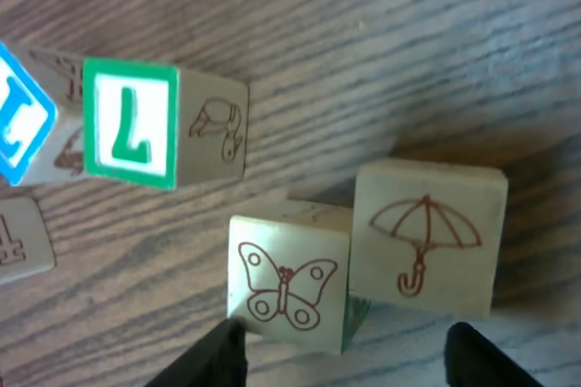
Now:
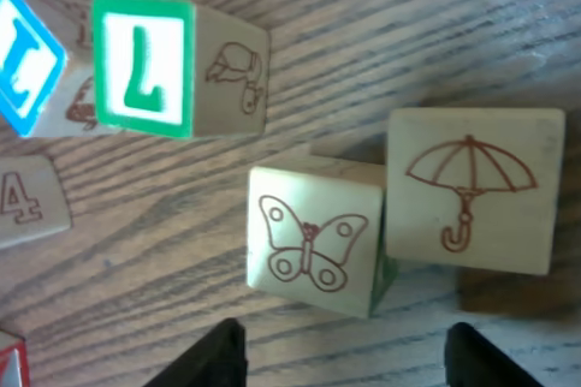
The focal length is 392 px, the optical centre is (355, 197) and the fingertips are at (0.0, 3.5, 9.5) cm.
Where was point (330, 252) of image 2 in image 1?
[304, 293]
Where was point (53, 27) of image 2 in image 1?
[45, 84]
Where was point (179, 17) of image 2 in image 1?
[165, 79]
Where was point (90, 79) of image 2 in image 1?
[79, 131]
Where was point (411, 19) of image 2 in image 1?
[377, 77]
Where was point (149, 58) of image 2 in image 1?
[137, 115]
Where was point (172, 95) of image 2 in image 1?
[157, 149]
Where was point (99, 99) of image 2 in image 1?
[88, 152]
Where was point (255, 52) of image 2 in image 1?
[235, 104]
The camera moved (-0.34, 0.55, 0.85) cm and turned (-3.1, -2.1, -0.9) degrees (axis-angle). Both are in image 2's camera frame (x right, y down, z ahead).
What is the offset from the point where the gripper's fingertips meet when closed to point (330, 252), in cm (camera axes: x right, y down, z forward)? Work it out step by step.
Same point in image 1: (304, 293)
Lens distortion: small
With the camera's turn undone = (304, 293) rotated by (3.1, 2.1, 0.9) degrees = (318, 270)
Disparity in y = 270 - 252 = 18 px
Pixels from centre = 270 - 197 = 73 px
Depth = (focal length · move down - pixels from centre · move ahead) / disparity = (392 · 0.55 - 73 · 0.85) / 18 = (215.6 - 62.05) / 18 = 153.55 / 18 = 8.5 cm
Right of the camera = (x - centre x) · depth / focal length = (330 - 355) · 8.5 / 392 = -0.5 cm
Down from the camera = (y - centre y) · depth / focal length = (252 - 197) · 8.5 / 392 = 1.2 cm
From the fingertips = (right, down, depth) - fingertips = (-0.5, 1.2, 8.5) - (0.0, 3.5, 9.5) = (-0.5, -2.3, -1.0) cm
Between the fingers? no
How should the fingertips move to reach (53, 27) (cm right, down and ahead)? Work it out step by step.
Same point in image 1: (45, 84)
Lens distortion: small
With the camera's turn undone = (45, 84) rotated by (3.1, 2.1, 0.9) degrees = (65, 59)
Disparity in y = 59 - 27 = 32 px
Pixels from centre = 59 - 197 = -138 px
Depth = (focal length · move down - pixels from centre · move ahead) / disparity = (392 · 0.55 - (-138) · 0.85) / 32 = (215.6 - (-117.3)) / 32 = 332.9 / 32 = 10.4 cm
Right of the camera = (x - centre x) · depth / focal length = (53 - 355) · 10.4 / 392 = -8.0 cm
Down from the camera = (y - centre y) · depth / focal length = (27 - 197) · 10.4 / 392 = -4.5 cm
From the fingertips = (right, down, depth) - fingertips = (-8.0, -4.5, 10.4) - (0.0, 3.5, 9.5) = (-8.0, -8.0, 0.9) cm
Between the fingers? no
